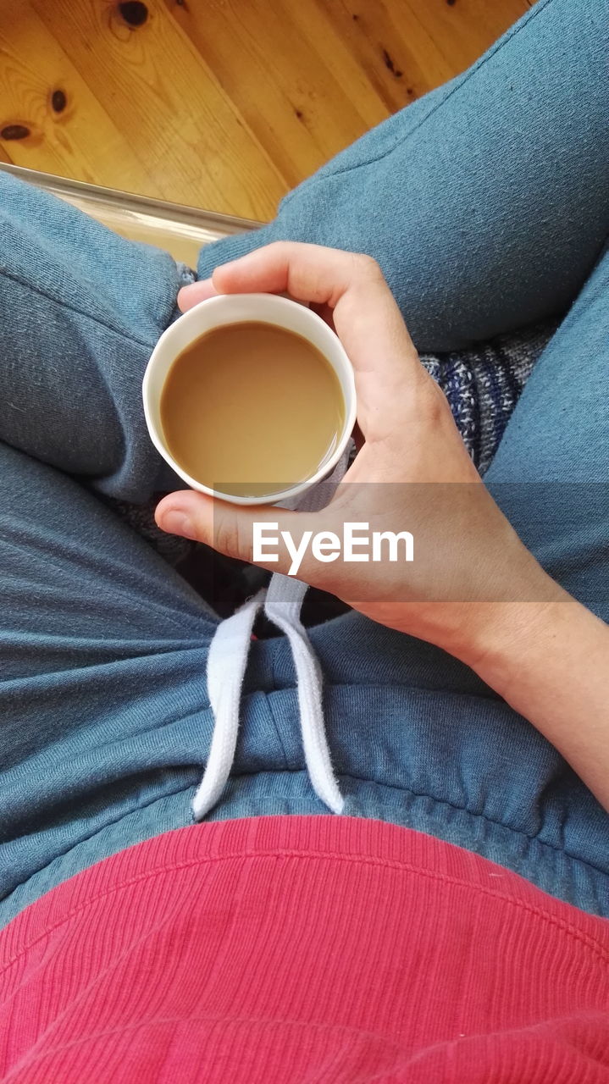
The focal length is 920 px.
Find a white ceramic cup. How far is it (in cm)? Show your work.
Pixel: (235, 316)
Edge pixels: (153, 355), (354, 391)
Apparent span = √((354 - 153)² + (391 - 355)²) = 204 px
Actual span ≈ 7.5 cm
Depth = focal length · actual span / apparent span = 920 · 7.5 / 204 = 33.8 cm
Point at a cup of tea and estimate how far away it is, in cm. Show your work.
Pixel: (251, 398)
Edge pixels: (159, 340), (341, 454)
Apparent span = √((341 - 159)² + (454 - 340)²) = 215 px
Actual span ≈ 8.3 cm
Depth = focal length · actual span / apparent span = 920 · 8.3 / 215 = 35.5 cm
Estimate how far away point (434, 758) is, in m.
0.359
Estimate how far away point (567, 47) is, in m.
0.362
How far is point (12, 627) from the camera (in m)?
0.354
